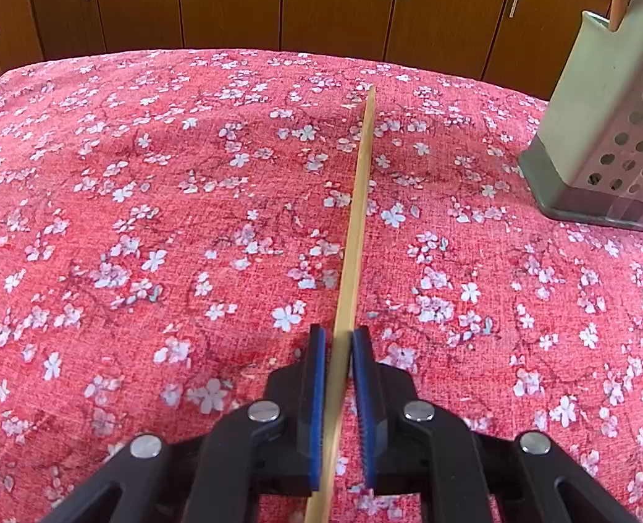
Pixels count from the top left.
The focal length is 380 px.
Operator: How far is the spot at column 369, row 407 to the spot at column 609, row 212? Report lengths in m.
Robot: The distance is about 0.20 meters.
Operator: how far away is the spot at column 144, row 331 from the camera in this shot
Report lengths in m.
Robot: Its depth is about 0.13 meters.
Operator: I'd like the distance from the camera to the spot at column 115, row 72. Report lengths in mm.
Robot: Somewhere near 246 millimeters.
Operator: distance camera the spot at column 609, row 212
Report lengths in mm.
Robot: Maybe 178 millimeters.
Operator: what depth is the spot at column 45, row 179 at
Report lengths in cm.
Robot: It's about 17 centimeters away.
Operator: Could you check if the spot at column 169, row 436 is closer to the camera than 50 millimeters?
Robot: No
